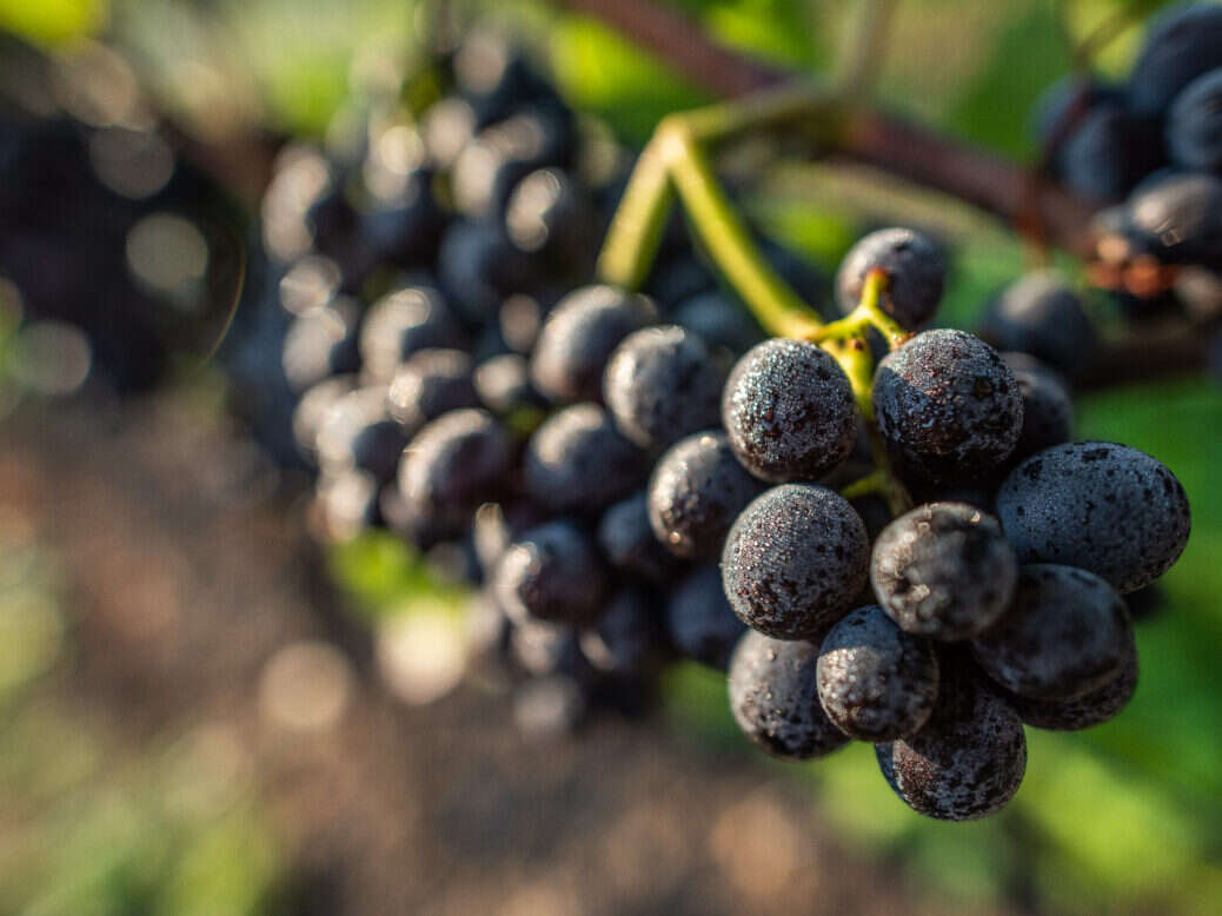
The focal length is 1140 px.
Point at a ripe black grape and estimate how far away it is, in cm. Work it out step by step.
Position in the image: (1095, 513)
Edges: (997, 493), (1188, 530)
Apparent size = √((1188 - 997)² + (530 - 493)²) = 195 px
Actual size ≈ 1.8 cm
Distance = focal length · actual size / apparent size = 1140 · 1.8 / 195 = 10.5 cm
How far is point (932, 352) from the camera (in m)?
0.107
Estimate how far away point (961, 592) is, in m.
0.097
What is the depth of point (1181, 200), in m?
0.144
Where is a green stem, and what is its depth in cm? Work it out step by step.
Position in the image: (734, 240)
Edges: (661, 131), (797, 336)
Apparent size = √((797 - 661)² + (336 - 131)²) = 246 px
Actual size ≈ 3.0 cm
Distance = focal length · actual size / apparent size = 1140 · 3.0 / 246 = 13.9 cm
